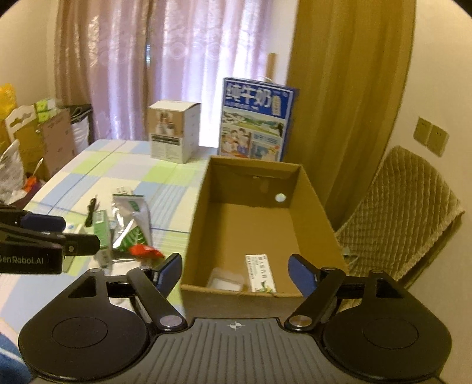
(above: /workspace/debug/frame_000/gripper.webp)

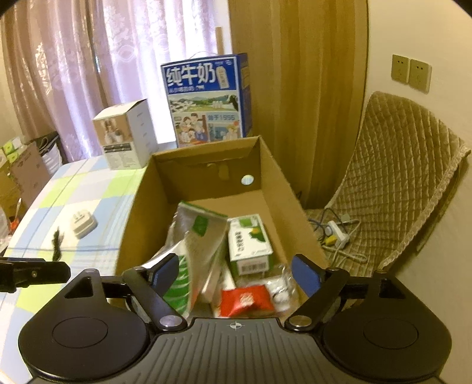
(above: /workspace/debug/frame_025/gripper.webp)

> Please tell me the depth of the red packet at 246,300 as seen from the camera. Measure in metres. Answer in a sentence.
The depth of the red packet at 246,300 is 0.247 m.
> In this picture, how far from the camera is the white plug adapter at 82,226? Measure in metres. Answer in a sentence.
The distance from the camera to the white plug adapter at 82,226 is 0.416 m.
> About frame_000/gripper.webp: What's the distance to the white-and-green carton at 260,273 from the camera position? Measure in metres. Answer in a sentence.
The white-and-green carton at 260,273 lies at roughly 0.370 m from the camera.
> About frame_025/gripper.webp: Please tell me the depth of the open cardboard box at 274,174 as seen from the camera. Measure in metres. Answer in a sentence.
From the lens, the open cardboard box at 274,174 is about 0.338 m away.
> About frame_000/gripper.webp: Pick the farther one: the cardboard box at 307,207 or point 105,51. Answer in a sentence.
Looking at the cardboard box at 307,207 and point 105,51, the one further back is point 105,51.
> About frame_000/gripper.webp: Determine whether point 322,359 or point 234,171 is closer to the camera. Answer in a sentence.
Between point 322,359 and point 234,171, the one closer to the camera is point 322,359.
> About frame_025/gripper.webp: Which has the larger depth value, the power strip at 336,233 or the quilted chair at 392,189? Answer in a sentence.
Ranking the power strip at 336,233 and the quilted chair at 392,189 by depth, the farther comes out as the power strip.
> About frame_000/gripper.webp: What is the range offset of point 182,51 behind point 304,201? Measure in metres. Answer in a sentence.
The depth offset of point 182,51 relative to point 304,201 is 0.795 m.
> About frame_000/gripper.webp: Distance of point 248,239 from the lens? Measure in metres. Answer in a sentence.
The range from the camera to point 248,239 is 0.469 m.
